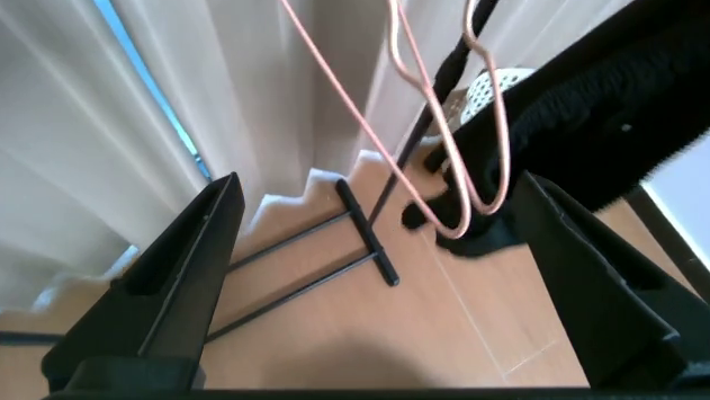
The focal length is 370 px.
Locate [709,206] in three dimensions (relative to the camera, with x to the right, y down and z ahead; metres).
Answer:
(1.154, 0.022, 1.183)

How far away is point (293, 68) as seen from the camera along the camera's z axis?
66.5 centimetres

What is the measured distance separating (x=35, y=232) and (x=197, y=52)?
55.5cm

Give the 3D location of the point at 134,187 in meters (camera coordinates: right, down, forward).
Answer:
(-0.489, -0.027, 0.803)

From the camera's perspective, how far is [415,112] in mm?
1077

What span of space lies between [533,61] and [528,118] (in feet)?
3.532

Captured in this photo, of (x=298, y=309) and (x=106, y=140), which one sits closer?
(x=106, y=140)

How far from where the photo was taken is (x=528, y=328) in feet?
3.859

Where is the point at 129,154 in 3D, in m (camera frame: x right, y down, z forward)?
(-0.453, -0.091, 0.729)

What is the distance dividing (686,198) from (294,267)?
134.5cm

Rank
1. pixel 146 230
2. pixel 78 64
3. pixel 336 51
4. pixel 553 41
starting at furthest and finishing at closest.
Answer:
pixel 553 41, pixel 146 230, pixel 336 51, pixel 78 64

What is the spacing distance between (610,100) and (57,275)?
1331 millimetres

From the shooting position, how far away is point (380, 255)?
119.5 cm

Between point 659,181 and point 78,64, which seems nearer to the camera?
point 78,64

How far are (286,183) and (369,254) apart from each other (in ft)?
1.168

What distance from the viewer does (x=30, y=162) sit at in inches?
22.06

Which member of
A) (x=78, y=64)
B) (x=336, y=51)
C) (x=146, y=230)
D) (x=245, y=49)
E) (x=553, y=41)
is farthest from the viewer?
(x=553, y=41)

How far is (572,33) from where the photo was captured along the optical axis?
3.692 ft

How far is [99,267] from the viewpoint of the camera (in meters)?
1.043

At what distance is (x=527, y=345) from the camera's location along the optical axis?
1.153 metres

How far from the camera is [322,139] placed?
1.059 meters

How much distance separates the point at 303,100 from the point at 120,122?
1.171 feet
